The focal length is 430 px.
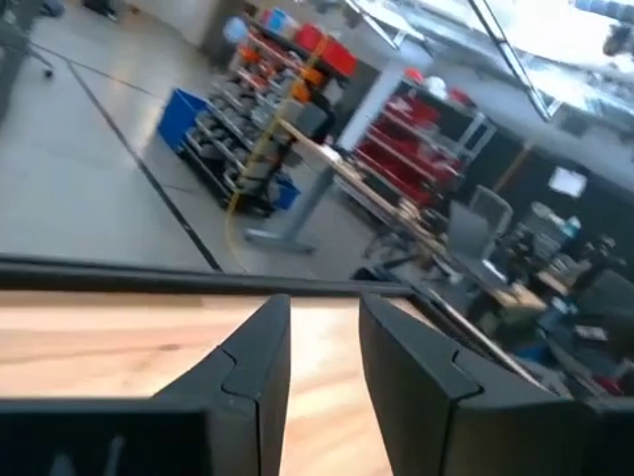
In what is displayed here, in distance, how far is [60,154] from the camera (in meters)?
2.525

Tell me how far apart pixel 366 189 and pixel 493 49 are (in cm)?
299.5

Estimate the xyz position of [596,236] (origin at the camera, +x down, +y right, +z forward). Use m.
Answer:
(-0.017, 2.485, 3.959)

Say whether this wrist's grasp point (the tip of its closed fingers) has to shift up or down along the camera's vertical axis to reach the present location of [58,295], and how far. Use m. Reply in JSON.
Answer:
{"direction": "down", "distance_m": 0.025}

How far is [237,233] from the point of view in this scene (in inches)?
120.72

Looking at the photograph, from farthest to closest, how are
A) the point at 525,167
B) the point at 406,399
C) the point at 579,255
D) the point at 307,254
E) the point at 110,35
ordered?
1. the point at 110,35
2. the point at 525,167
3. the point at 579,255
4. the point at 307,254
5. the point at 406,399

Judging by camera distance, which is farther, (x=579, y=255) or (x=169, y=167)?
(x=579, y=255)

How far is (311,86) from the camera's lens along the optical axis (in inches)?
120.69

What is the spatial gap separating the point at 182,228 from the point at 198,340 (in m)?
2.414

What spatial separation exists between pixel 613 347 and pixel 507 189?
4.198 meters

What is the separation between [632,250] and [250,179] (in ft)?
10.822

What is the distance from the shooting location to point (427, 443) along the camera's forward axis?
0.069m

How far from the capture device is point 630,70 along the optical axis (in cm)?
385.0

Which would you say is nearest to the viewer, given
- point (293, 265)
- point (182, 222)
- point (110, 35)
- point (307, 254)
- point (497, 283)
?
point (497, 283)

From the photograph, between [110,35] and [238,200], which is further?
[110,35]

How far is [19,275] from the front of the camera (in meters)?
0.297

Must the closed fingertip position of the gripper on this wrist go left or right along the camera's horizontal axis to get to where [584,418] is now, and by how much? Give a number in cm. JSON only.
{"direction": "right", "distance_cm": 2.0}

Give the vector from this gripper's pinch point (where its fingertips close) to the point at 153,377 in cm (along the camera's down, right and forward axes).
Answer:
(8.3, -12.3, 19.7)

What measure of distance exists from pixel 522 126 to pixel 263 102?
9.157ft

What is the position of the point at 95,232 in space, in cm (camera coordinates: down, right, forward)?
(-3.0, -110.1, 205.4)

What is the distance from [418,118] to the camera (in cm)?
476.8

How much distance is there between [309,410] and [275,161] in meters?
3.102

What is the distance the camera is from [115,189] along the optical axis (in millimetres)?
2557

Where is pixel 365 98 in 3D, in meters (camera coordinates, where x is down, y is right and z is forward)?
(-1.592, 0.542, 4.947)

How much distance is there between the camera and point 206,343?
376 millimetres

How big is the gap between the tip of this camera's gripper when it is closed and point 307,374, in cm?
33.4

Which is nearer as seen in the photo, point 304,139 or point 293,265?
point 304,139
